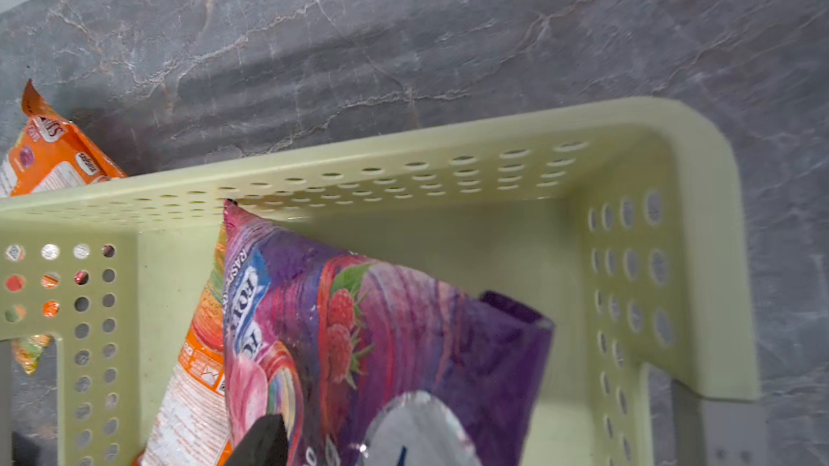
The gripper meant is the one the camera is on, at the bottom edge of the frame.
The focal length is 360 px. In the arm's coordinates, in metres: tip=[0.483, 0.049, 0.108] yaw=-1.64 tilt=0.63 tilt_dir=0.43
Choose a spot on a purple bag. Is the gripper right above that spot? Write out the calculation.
Purple bag: at (396, 370)
Spot straight below the gripper: (364, 444)
Gap right in the image ≈ 0.014 m
Gap up in the image ≈ 0.025 m
Image right, in the arm's axes = (cos(yaw), sin(yaw)) = (cos(-1.64), sin(-1.64)) = (-0.069, -0.998)
Image up, in the arm's axes = (-sin(yaw), cos(yaw)) = (0.998, -0.069)
Move = gap right × image right + gap up × image up = 0.014 × (-0.069, -0.998) + 0.025 × (0.998, -0.069) = (0.024, -0.016) m
New position = tip + move = (0.483, 0.049) + (0.024, -0.016) = (0.507, 0.033) m
Distance to move = √(0.024² + (-0.016)²) = 0.029 m
Lined up (within 0.02 m)? 0.029 ≥ 0.02, so no
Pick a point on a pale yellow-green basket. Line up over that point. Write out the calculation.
Pale yellow-green basket: at (554, 179)
Spot straight below the gripper: (364, 444)
Gap right in the image ≈ 0.056 m
Gap up in the image ≈ 0.076 m
Image right, in the arm's axes = (cos(yaw), sin(yaw)) = (cos(-1.64), sin(-1.64)) = (-0.069, -0.998)
Image up, in the arm's axes = (-sin(yaw), cos(yaw)) = (0.998, -0.069)
Move = gap right × image right + gap up × image up = 0.056 × (-0.069, -0.998) + 0.076 × (0.998, -0.069) = (0.072, -0.061) m
New position = tip + move = (0.483, 0.049) + (0.072, -0.061) = (0.555, -0.012) m
Distance to move = √(0.072² + (-0.061)²) = 0.094 m
Already lined up (within 0.02 m)? 0.094 ≥ 0.02, so no
